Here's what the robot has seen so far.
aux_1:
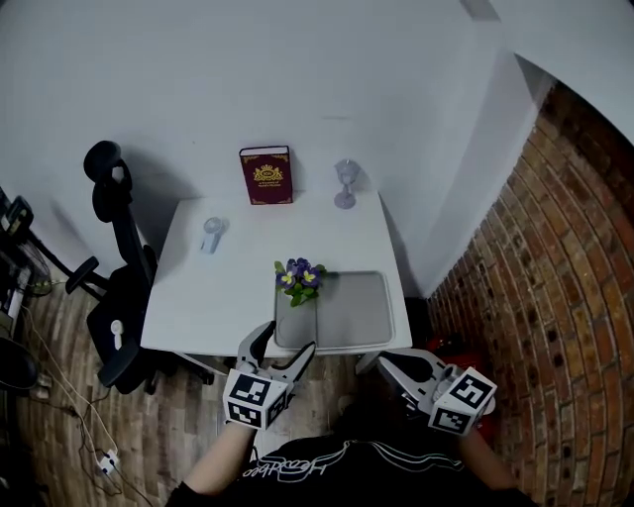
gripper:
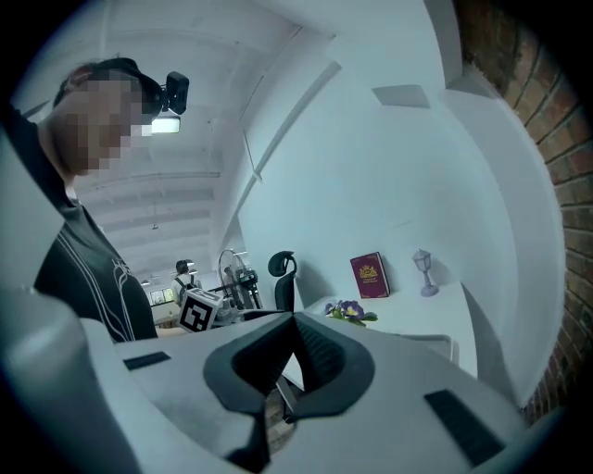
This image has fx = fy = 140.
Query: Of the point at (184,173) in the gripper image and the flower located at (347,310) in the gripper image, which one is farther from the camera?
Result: point at (184,173) in the gripper image
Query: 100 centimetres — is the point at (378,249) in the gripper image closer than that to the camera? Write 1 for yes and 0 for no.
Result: 1
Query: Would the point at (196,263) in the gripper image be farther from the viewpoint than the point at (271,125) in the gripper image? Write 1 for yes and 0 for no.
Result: 1
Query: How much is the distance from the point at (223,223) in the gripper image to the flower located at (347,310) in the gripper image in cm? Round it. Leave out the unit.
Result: 300
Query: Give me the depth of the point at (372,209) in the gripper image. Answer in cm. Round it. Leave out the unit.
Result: 63
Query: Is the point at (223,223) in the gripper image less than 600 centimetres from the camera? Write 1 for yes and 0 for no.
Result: 1
